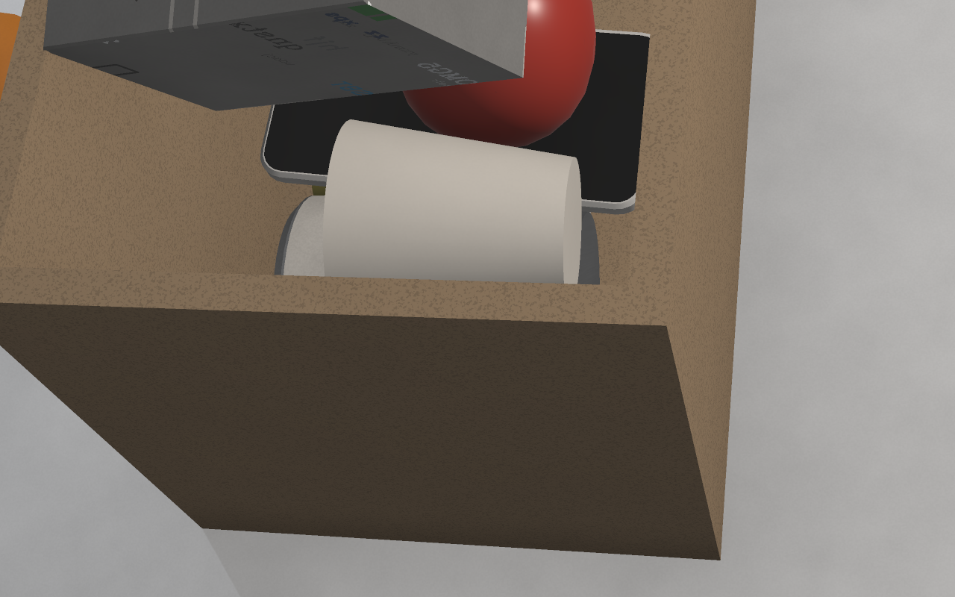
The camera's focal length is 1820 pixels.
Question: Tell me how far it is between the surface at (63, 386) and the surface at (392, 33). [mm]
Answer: 161 millimetres

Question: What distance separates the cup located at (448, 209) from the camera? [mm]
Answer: 580 millimetres

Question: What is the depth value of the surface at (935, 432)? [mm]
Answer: 667 millimetres

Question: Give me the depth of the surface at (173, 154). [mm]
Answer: 635 millimetres

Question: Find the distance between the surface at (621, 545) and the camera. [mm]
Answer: 659 millimetres

